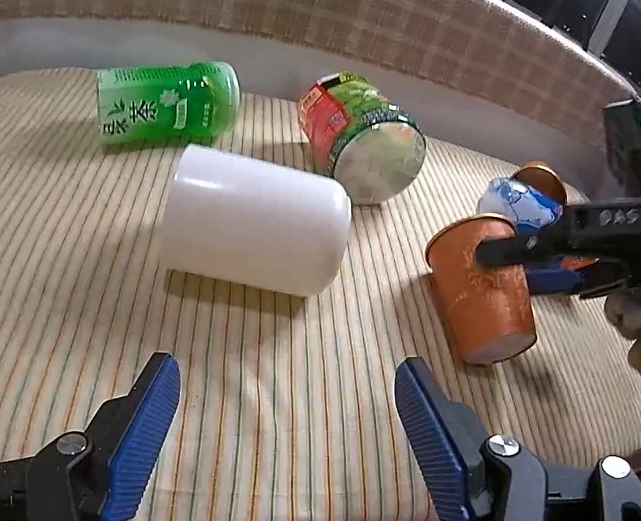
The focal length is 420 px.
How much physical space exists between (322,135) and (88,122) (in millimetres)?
209

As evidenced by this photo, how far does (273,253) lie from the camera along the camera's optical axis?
21.3cm

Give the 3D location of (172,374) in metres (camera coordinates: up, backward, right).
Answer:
(-0.032, -0.106, -0.040)

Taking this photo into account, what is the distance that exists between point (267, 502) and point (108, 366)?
10.4 centimetres

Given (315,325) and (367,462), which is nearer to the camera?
(367,462)

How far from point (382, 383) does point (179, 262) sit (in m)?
0.135

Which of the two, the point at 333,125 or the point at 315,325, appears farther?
the point at 333,125

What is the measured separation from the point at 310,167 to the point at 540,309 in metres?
0.244

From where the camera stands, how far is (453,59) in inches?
17.83

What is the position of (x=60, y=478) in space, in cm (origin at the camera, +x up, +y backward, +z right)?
(-3.9, -5.4, -4.4)

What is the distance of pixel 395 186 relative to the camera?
337mm

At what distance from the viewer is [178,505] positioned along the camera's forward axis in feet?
0.508

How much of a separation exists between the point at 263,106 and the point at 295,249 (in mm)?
262

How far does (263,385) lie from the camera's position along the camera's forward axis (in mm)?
210

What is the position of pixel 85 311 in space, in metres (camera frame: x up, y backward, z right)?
(-0.029, -0.202, -0.129)

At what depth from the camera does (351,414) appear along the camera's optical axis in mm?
215

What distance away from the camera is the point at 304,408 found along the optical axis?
0.688 ft

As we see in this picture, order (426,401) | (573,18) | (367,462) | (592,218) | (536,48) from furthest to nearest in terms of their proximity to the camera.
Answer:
(573,18) > (536,48) > (367,462) > (592,218) > (426,401)

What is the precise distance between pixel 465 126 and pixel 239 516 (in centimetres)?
53.3

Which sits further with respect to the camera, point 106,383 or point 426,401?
point 106,383

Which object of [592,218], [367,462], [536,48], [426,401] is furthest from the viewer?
[536,48]

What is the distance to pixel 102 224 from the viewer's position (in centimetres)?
24.5

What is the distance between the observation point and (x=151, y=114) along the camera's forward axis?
0.286 m
